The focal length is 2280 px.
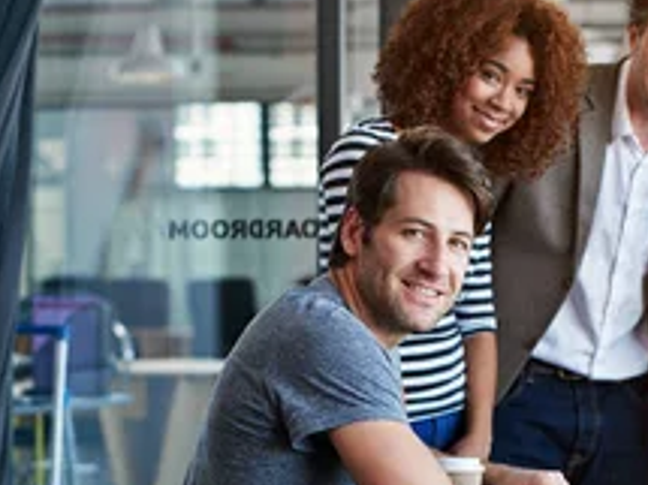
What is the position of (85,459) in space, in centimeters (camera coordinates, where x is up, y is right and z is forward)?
(-56, -61, 583)

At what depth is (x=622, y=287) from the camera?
421 cm

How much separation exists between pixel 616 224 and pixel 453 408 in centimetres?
60

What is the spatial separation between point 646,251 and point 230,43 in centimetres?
185

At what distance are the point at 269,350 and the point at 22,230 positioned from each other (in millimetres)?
2656

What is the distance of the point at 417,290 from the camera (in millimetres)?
2957

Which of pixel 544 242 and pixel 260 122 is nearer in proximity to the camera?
pixel 544 242

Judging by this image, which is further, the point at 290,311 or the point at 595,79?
the point at 595,79

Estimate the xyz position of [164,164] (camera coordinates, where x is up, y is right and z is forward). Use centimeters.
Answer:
(20, -41, 582)

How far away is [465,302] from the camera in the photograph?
395 centimetres

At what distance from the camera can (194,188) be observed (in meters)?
5.80

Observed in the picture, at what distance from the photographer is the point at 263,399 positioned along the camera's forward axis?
9.31 ft

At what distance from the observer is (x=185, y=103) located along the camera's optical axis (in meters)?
5.80

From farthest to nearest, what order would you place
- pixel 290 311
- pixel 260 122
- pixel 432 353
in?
1. pixel 260 122
2. pixel 432 353
3. pixel 290 311

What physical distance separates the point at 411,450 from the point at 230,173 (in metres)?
3.07

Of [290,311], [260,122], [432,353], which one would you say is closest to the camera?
[290,311]

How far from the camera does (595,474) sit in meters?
4.19

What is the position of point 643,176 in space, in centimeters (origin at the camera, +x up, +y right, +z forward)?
(12, 59, 422)

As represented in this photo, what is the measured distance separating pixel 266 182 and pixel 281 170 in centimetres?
5

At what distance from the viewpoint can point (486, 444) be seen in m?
3.91

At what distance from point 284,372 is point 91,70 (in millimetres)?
3125

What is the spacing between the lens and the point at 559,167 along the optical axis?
4.17 metres

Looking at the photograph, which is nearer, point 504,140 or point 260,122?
point 504,140
